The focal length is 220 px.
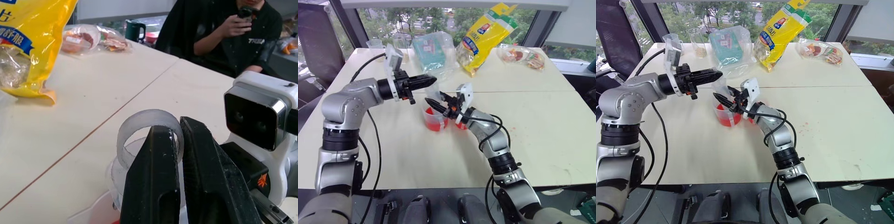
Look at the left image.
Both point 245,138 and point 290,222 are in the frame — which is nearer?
point 290,222

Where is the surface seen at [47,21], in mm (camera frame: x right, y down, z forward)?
(-179, -158, 380)

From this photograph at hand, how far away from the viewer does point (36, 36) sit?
0.374 meters

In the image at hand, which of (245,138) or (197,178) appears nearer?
(197,178)

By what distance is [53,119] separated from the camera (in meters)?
0.370

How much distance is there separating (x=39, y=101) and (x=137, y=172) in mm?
387

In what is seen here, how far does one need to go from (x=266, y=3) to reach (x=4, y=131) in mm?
1159

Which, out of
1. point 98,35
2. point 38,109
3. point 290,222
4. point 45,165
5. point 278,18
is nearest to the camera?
point 290,222

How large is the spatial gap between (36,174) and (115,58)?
0.419 metres

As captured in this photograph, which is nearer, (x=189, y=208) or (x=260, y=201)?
(x=189, y=208)

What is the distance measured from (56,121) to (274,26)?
107.3cm

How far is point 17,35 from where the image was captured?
359 mm

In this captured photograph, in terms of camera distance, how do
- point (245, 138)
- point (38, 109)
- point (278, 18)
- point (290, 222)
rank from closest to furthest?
1. point (290, 222)
2. point (245, 138)
3. point (38, 109)
4. point (278, 18)

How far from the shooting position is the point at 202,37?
1140 millimetres

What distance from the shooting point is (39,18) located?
374 mm

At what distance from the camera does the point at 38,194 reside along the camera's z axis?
0.858 feet

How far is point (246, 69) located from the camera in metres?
1.101

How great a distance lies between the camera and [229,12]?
1.053m

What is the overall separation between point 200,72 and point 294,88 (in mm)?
576

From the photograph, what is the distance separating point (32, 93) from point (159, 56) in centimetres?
44.1

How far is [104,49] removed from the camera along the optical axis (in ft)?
2.120

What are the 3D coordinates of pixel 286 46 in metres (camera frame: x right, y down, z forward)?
(0.884, -0.419, 1.357)

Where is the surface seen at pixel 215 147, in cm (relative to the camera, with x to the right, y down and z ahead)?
(2.3, 1.2, 7.5)
